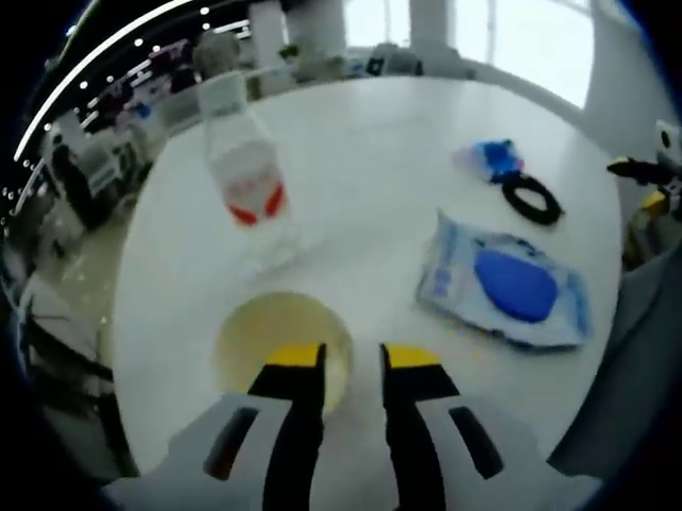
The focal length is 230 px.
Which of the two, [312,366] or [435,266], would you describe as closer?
[312,366]

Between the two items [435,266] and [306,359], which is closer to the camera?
[306,359]

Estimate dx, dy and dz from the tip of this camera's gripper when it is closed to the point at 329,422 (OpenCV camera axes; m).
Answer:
(-0.011, 0.070, 0.001)

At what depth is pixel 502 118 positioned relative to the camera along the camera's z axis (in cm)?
54.7

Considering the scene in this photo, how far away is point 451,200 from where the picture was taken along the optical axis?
0.864ft

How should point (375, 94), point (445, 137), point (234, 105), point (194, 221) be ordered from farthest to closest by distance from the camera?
1. point (375, 94)
2. point (445, 137)
3. point (194, 221)
4. point (234, 105)

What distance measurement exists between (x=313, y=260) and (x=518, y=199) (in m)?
0.290

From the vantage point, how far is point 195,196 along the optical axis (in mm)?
303

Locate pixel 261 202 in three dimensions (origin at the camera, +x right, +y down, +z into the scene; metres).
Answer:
(-0.064, -0.035, 0.153)

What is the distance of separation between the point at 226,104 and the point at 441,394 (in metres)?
0.178

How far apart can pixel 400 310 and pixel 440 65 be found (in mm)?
1644

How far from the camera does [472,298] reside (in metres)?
0.169

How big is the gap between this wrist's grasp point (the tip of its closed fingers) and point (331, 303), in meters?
0.063

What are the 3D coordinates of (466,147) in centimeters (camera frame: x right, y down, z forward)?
(22.6, -20.0, 36.6)

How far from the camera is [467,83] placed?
1.027 metres

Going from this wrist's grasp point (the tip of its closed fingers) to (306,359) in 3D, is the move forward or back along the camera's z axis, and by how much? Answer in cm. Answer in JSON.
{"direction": "back", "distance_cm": 3.4}

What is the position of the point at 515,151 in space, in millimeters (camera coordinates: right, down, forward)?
(314, -188, 315)

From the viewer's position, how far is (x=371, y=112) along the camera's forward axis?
0.488 meters

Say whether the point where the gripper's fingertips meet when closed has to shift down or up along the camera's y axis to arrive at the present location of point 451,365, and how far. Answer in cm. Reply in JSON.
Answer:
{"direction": "down", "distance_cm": 3.8}

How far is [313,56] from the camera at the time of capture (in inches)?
67.90

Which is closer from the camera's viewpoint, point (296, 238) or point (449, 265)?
point (449, 265)

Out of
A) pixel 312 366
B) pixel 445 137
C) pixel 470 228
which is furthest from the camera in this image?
pixel 445 137

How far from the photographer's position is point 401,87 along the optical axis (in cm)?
71.8

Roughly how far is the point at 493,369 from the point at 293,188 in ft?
0.993

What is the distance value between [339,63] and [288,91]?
0.750 meters

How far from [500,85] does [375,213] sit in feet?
8.524

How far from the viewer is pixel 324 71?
82.79 inches
